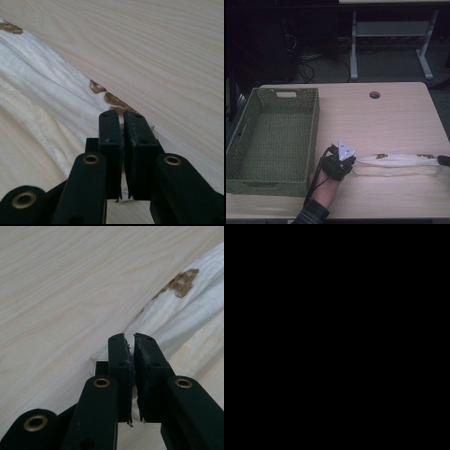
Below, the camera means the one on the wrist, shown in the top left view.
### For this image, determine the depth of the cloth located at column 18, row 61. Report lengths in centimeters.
I'd estimate 17.0 cm.

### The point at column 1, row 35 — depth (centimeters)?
Somewhere near 19.6 cm.

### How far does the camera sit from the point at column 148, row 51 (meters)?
It's 0.218 m away.

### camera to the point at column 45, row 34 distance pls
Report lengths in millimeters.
About 235 mm.

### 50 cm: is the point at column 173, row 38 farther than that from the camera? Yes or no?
No.

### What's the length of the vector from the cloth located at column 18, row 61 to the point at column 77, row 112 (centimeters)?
Best guess: 7.4 cm.

